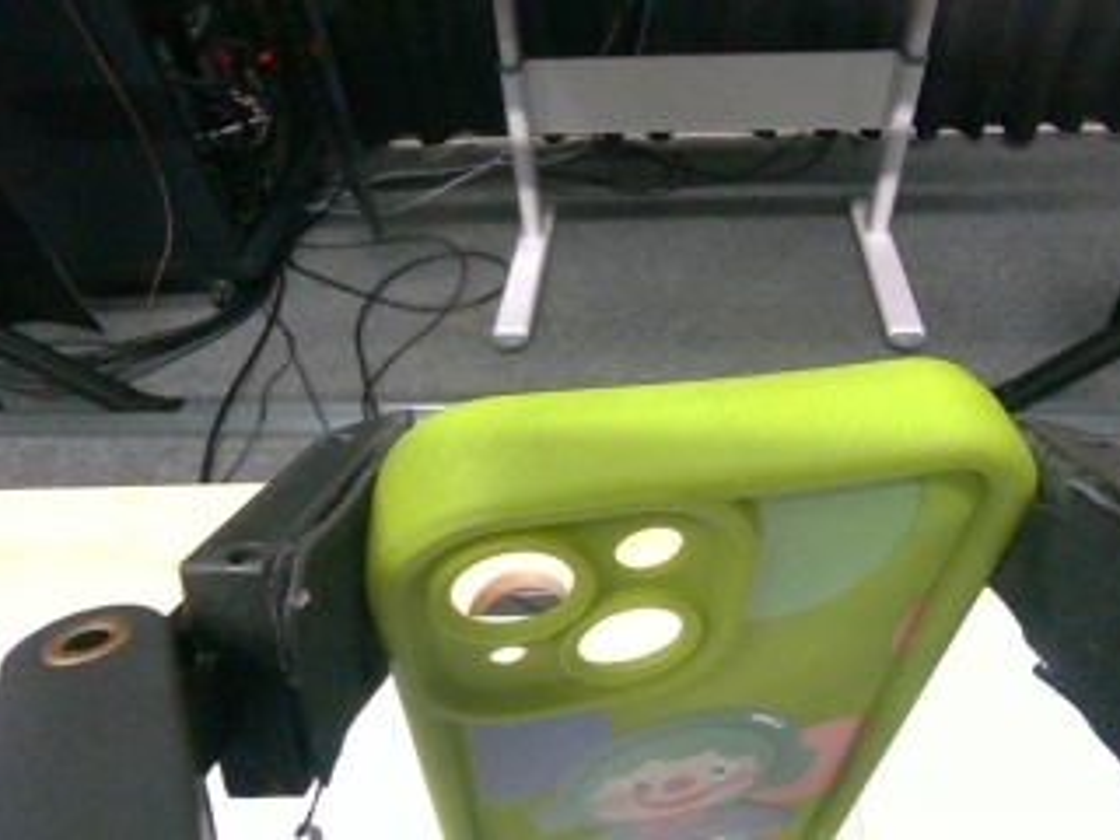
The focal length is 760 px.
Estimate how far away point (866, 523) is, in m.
0.082
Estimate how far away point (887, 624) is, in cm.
9.5
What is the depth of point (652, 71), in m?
1.407
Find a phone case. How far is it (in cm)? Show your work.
Pixel: (680, 561)
Edge pixels: (381, 642), (977, 588)
Span in the image = sqrt((977 - 381)**2 + (642 - 588)**2) = 598 px
True span ~ 6.8 cm
Depth = focal length * true span / span in the image = 760 * 6.8 / 598 = 8.6 cm
